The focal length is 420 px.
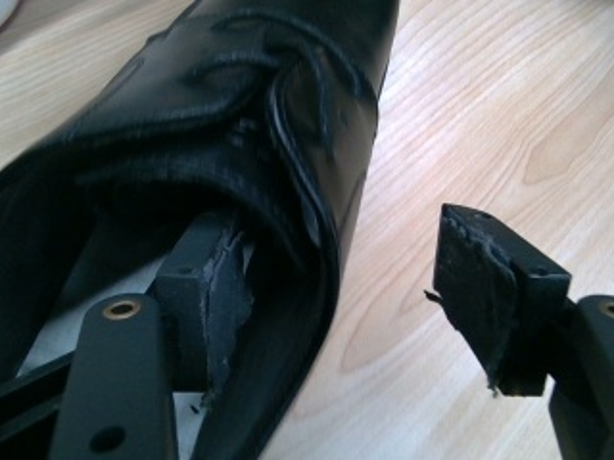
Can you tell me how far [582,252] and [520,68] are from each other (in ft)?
0.384

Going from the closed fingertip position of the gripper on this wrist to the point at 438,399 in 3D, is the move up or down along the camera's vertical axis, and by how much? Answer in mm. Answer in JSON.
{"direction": "down", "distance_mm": 69}

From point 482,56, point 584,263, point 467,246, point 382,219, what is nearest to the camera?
point 467,246

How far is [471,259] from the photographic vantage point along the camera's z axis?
0.294 feet

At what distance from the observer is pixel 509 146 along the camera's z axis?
0.782ft

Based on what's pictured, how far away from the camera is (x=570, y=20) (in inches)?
11.11

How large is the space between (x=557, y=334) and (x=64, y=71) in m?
0.207

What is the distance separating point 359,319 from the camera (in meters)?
0.188

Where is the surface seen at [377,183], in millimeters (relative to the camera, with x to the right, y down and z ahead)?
(35, -24, 209)

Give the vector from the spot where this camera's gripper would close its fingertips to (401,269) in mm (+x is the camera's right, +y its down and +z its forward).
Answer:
(38, 11, 87)

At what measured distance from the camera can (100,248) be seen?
0.544ft

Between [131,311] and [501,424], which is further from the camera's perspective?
[501,424]

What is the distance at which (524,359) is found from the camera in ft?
0.255

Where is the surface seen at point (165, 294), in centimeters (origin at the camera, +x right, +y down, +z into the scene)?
(-2.4, 1.1, 7.1)

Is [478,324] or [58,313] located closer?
[478,324]

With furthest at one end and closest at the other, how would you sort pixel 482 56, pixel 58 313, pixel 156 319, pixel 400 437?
pixel 482 56
pixel 400 437
pixel 58 313
pixel 156 319

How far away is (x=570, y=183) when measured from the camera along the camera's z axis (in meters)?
0.243

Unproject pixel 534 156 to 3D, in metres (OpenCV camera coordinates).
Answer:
(0.131, -0.043, 0.241)

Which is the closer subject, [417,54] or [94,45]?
[94,45]

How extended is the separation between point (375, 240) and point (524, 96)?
0.461ft

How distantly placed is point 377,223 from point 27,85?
168 mm

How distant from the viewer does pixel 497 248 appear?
81 millimetres

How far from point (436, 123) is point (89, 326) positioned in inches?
8.20

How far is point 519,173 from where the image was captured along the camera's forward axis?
235 millimetres

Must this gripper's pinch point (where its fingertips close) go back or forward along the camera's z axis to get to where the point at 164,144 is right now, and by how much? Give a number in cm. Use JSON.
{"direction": "back", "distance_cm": 3.2}

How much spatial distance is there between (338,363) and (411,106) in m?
0.141

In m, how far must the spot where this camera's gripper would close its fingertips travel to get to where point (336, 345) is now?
0.081
